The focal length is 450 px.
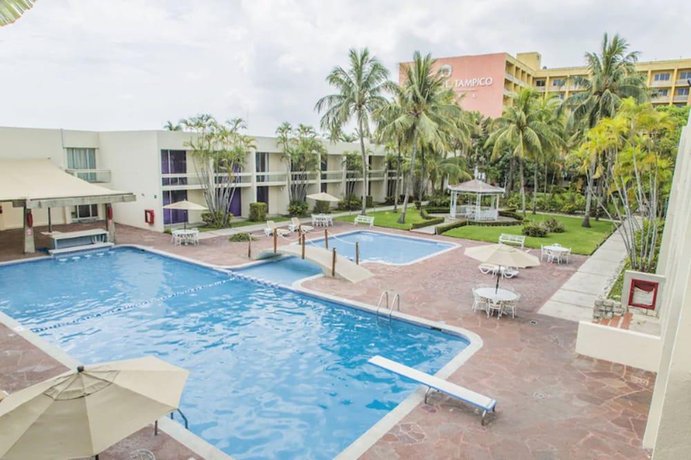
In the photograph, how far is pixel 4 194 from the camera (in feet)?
64.1

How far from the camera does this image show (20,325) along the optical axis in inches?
489

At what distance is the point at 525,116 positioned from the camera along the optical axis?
107 feet

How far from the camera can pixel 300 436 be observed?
829 cm

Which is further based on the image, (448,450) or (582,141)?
(582,141)

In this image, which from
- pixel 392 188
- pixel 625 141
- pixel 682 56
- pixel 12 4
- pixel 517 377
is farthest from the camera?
pixel 682 56

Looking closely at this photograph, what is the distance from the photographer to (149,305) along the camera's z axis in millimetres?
14703

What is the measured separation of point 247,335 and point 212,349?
1.14 m

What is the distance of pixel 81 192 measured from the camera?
21.9 meters

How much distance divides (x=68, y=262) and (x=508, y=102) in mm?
62756

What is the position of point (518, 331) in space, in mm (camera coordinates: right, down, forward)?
(4820, 2838, 12562)

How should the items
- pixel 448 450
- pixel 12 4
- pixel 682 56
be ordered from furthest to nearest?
pixel 682 56 > pixel 448 450 > pixel 12 4

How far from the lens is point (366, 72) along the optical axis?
102 ft

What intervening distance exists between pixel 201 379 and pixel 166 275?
9234 mm

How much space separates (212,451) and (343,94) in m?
27.5

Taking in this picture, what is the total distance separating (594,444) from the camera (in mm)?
7574

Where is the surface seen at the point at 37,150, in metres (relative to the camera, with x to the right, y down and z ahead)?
(-17.35, -4.46, 25.42)

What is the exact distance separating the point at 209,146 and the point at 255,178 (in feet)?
16.8

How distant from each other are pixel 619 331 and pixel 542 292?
593cm

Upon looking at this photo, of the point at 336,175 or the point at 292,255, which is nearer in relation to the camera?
the point at 292,255

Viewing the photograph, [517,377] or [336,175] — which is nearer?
[517,377]

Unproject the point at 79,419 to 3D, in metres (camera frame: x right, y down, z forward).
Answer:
(-3.25, 2.32, 5.51)

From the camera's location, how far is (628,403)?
8852mm
